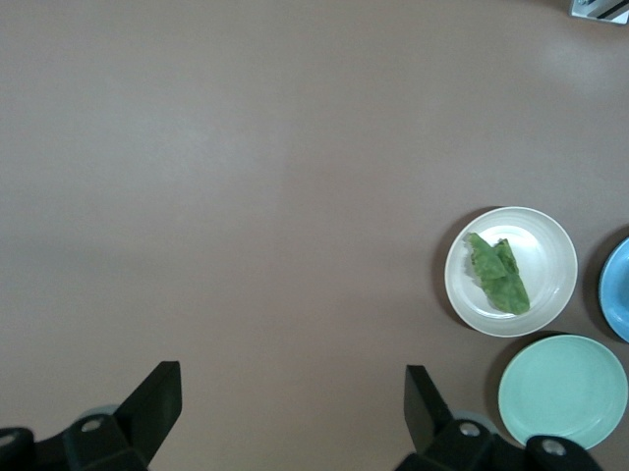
What distance separates pixel column 12, row 171 from the camera?
Answer: It's 22.5 inches away.
Estimate how far from the lens pixel column 470, row 361 is.
Answer: It's 23.9 inches away.
Checking: how far is the beige plate at column 551, row 235 from my camera right now?
Answer: Depth: 22.3 inches.
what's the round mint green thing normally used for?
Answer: serving food
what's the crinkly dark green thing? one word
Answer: lettuce
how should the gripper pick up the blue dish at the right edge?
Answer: grip it gently by the rim
I want to know how far the lettuce at column 497, row 275 is from the camera.
Answer: 21.9 inches from the camera.
